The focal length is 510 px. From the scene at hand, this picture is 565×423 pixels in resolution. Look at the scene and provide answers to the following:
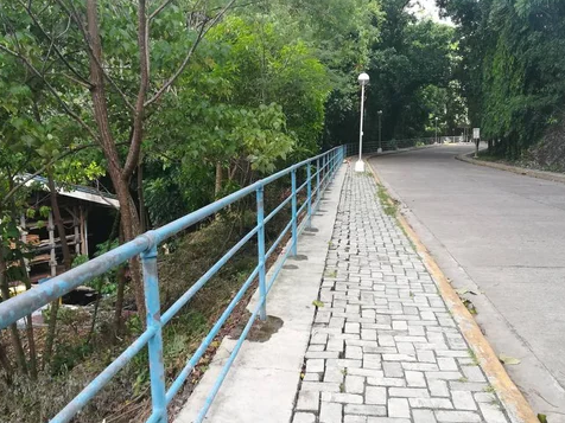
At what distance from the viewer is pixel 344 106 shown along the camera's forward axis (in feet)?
91.6

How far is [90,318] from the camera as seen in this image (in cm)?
888

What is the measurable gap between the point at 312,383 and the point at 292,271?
2.58 metres

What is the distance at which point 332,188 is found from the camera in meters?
14.2

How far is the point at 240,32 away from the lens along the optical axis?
30.1ft

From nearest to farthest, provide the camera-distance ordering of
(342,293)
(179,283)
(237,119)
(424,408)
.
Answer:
(424,408) < (342,293) < (237,119) < (179,283)

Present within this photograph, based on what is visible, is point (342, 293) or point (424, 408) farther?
point (342, 293)

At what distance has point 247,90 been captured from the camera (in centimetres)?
1002

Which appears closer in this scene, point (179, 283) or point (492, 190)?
point (179, 283)

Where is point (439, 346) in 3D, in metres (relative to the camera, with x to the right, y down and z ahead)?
(1.16, 1.00, 3.73)

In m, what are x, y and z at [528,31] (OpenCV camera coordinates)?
(10.58, -7.75, 21.66)

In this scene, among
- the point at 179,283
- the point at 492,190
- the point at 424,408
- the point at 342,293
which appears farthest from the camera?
the point at 492,190

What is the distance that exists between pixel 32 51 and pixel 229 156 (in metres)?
3.14

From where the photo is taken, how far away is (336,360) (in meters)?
3.52

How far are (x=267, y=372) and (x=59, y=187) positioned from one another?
5.80 meters

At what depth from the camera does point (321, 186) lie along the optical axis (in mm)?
11981

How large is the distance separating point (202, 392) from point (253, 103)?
7.85 m

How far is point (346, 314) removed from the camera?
4461mm

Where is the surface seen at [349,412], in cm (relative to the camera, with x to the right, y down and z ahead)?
(38, 113, 285)

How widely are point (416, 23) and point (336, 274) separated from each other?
34927 millimetres

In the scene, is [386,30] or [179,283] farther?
[386,30]

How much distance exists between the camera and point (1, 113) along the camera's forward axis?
15.9ft

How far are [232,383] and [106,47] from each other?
3.56 m
